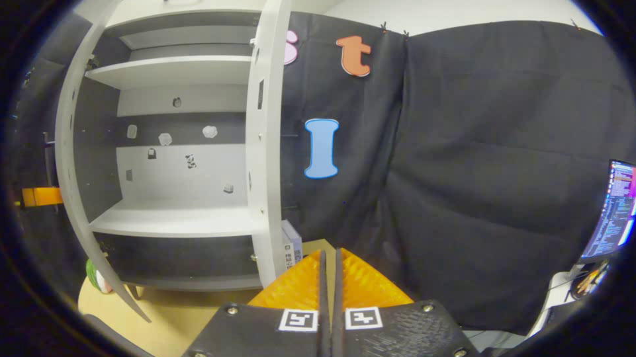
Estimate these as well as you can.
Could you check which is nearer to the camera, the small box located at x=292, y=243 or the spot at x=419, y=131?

The small box located at x=292, y=243 is nearer.

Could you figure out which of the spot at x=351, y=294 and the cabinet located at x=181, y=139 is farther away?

Probably the cabinet located at x=181, y=139.

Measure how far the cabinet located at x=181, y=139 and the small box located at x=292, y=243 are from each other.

517 millimetres

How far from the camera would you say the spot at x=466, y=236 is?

Somewhere near 776 millimetres.

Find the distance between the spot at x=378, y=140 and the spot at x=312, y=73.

About 513 millimetres, straight-line.

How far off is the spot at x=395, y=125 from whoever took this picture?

The depth is 1092 millimetres.

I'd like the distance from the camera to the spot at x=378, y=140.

Depth: 1067 millimetres.

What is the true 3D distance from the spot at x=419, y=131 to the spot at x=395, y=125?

Approximately 162 millimetres.

